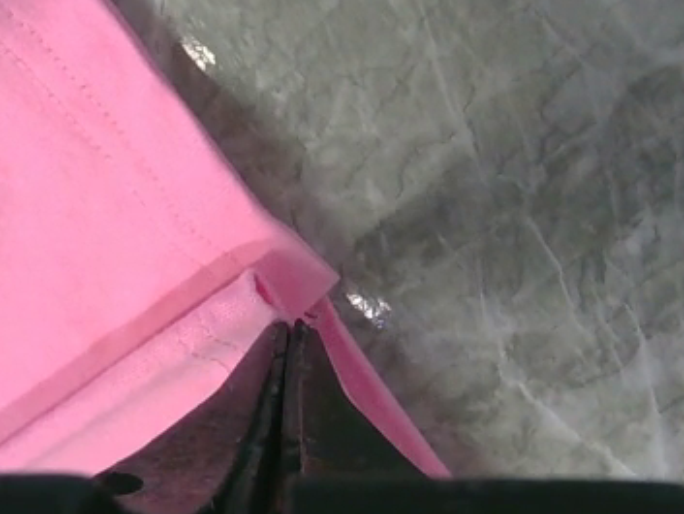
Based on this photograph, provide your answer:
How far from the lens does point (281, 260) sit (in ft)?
0.528

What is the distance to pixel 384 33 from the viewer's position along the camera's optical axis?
0.477 feet

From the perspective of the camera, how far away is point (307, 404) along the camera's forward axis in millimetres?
102

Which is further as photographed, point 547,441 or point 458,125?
point 547,441

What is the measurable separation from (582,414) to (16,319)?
135mm

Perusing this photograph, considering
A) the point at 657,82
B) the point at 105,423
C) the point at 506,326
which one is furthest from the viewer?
the point at 105,423

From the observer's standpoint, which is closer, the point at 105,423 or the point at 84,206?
the point at 84,206

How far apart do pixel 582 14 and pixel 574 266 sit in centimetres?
5.0

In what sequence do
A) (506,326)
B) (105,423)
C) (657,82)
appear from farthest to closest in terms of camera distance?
1. (105,423)
2. (506,326)
3. (657,82)

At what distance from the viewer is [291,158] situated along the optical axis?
15.7cm

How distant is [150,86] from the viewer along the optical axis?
0.153m

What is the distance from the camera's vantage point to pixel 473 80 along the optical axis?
147mm

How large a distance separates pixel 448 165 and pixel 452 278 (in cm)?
2.5

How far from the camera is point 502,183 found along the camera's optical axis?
154mm

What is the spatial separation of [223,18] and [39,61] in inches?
1.63

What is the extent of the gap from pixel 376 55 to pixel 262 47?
2.3 centimetres

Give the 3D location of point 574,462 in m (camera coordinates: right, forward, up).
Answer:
(0.053, 0.177, -0.047)

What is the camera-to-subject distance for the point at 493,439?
0.177 metres

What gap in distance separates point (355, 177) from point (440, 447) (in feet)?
0.223

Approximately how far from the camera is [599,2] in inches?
5.46

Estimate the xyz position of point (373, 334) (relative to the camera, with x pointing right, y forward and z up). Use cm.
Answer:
(0.7, 17.0, -1.7)

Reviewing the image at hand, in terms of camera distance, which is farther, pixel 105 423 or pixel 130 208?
pixel 105 423

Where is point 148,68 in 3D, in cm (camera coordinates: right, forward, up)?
(-3.9, 15.0, 3.8)
